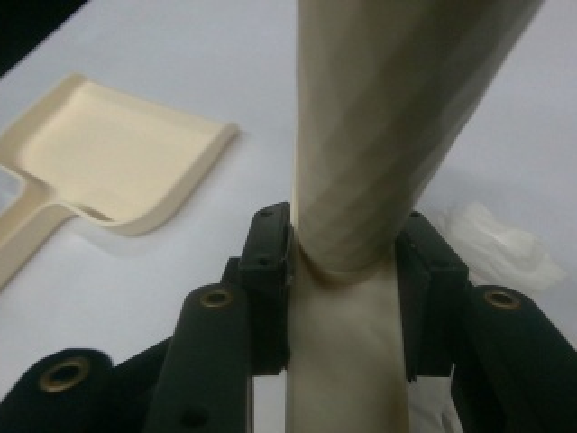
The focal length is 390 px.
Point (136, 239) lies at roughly twenty-four centimetres from the camera.
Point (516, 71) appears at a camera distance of twenty-four centimetres.
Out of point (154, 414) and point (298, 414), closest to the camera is point (154, 414).
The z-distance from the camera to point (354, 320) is eight centimetres.
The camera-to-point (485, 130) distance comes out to twenty-two centimetres.
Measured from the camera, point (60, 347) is twenty-one centimetres away.
